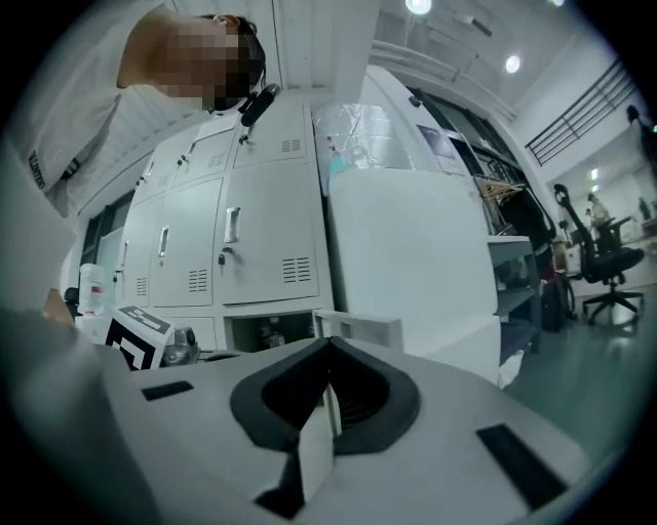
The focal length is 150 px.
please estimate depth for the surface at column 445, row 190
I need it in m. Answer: 0.425
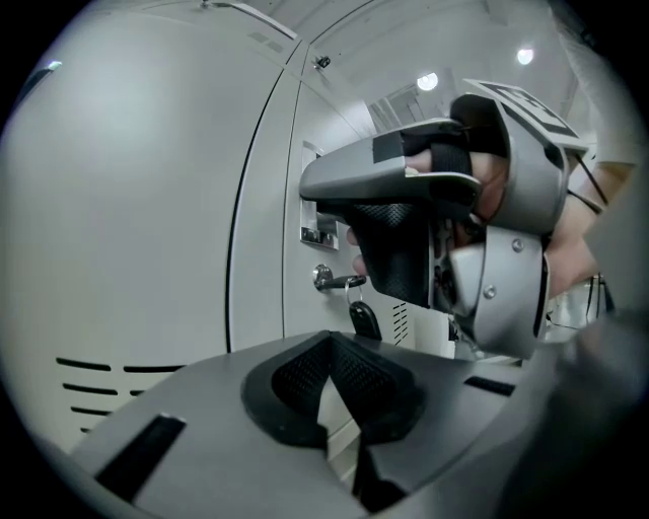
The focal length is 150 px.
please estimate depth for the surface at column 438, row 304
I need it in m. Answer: 0.112
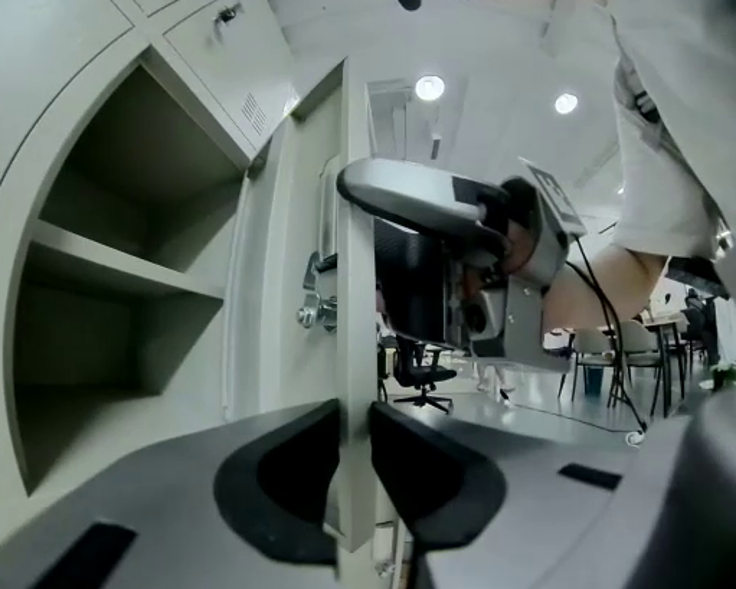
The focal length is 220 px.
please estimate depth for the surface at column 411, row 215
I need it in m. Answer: 0.118
